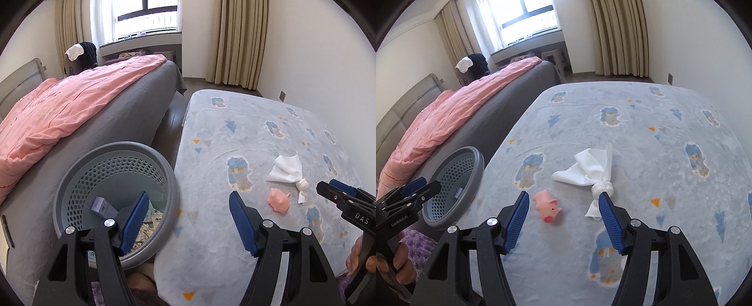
Operator: farther from camera: the point at (x=526, y=150) or the patterned blanket seen at (x=669, y=146)? Reply in plain English.
Robot: My answer is the point at (x=526, y=150).
Operator: Estimate depth: the pink toy pig seen at (x=548, y=208). Reply in plain English.
Robot: Depth: 183 mm.
Operator: Does the knotted white cloth seen at (x=592, y=171) fall at a range of less than 400 mm from the camera?
Robot: Yes.
Operator: If I'm looking through this camera, how far away is the point at (x=532, y=41)? Reply in plain English.
Robot: 1641 mm or so.
Operator: Which is nearer in depth, the point at (x=594, y=73) or the point at (x=523, y=100)? Reply in plain English.
Robot: Closer: the point at (x=523, y=100)
Operator: Guess how far the point at (x=589, y=67) is from the lens. Reply in plain English.
Robot: Somewhere near 1694 mm.
Operator: Depth to the point at (x=595, y=79), please. Reply in plain English.
Robot: Depth: 1604 mm.
